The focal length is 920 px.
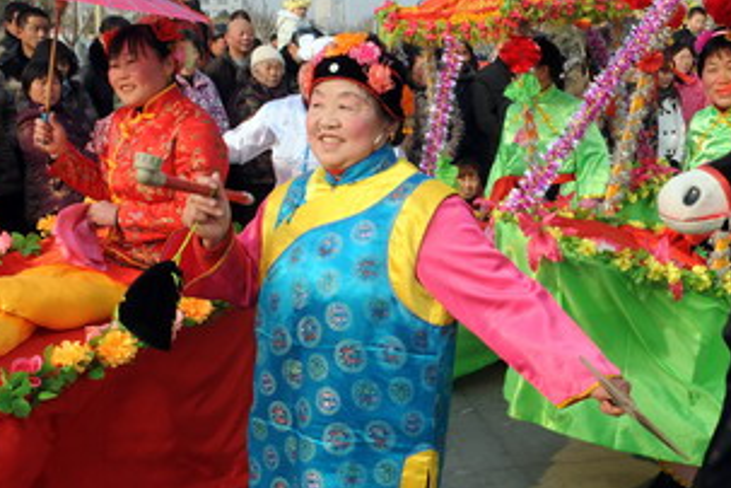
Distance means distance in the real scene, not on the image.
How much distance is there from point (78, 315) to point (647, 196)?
124 inches

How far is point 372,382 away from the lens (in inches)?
87.1

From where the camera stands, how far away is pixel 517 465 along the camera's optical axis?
4.28 m

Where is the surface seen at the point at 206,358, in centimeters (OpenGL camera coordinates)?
(-56, -41, -338)

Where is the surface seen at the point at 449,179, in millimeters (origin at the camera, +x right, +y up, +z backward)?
(632, 473, -6830)

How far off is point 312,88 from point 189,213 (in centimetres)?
44

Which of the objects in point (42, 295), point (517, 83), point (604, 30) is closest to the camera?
point (42, 295)

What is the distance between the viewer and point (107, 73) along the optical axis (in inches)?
143

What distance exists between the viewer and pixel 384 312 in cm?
218

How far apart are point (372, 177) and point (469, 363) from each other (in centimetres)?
316

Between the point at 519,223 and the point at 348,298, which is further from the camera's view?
the point at 519,223

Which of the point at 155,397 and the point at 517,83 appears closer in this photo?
the point at 155,397

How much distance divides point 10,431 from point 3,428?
2 centimetres

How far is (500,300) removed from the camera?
2004 millimetres

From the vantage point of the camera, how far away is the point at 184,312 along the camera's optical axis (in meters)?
3.14

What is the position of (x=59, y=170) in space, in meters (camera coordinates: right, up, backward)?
(-1.16, 0.28, -3.66)

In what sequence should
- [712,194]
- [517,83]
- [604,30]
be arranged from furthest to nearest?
[604,30]
[517,83]
[712,194]

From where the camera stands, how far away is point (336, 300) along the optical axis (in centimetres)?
220

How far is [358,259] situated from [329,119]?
0.36m

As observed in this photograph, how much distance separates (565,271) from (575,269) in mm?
49

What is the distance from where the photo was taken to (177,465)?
3370 millimetres

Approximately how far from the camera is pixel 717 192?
6.53ft

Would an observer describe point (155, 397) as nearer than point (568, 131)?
Yes
